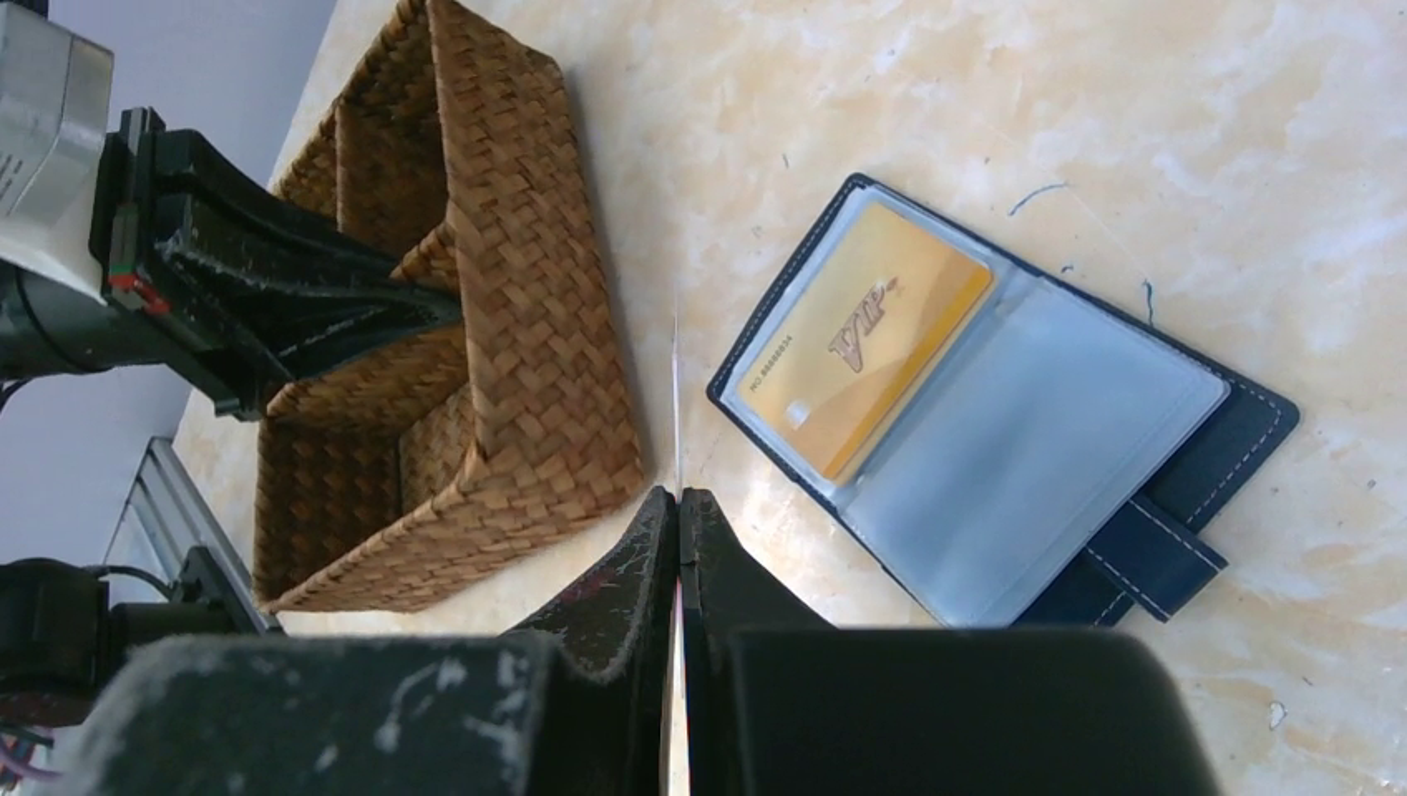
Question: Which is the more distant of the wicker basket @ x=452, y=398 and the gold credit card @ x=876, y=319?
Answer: wicker basket

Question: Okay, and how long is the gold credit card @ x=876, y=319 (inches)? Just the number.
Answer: 3.3

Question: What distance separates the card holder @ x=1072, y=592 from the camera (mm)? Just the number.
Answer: 192

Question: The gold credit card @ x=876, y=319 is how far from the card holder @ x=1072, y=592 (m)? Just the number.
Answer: 0.103

